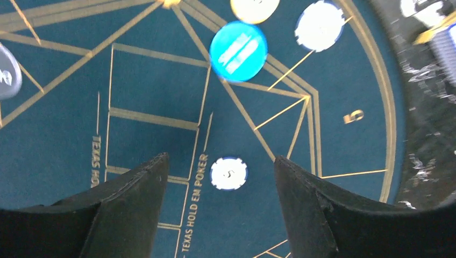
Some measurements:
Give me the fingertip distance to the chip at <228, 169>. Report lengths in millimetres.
about 102 millimeters
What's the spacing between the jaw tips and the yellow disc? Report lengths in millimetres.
about 134 millimeters
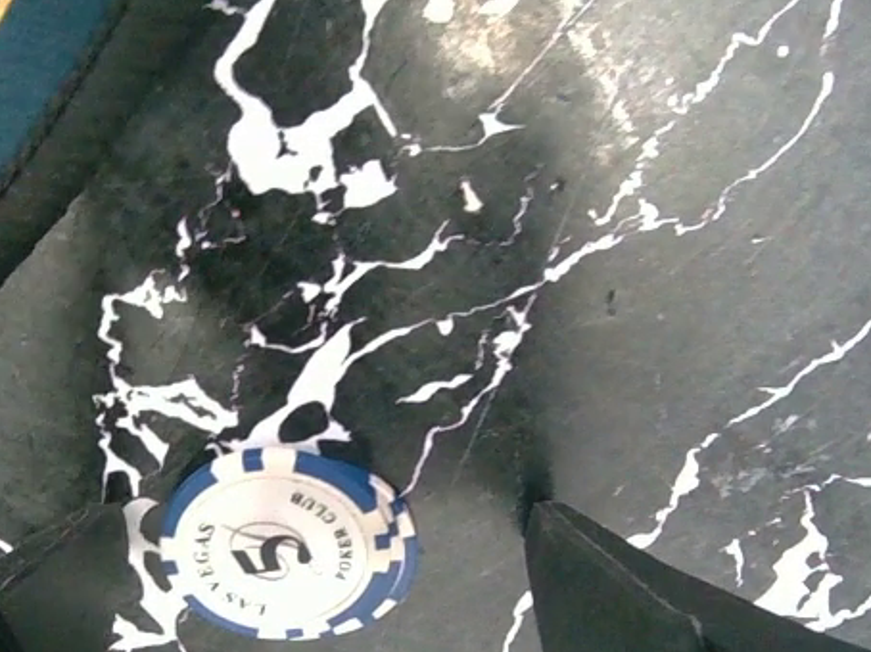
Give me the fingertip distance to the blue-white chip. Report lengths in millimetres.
about 9 millimeters
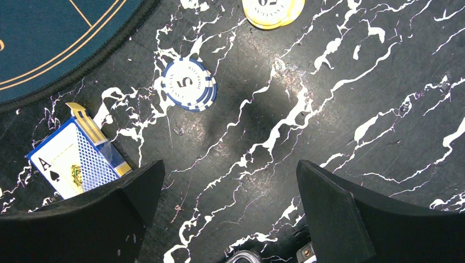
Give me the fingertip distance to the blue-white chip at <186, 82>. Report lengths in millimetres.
about 88 millimeters
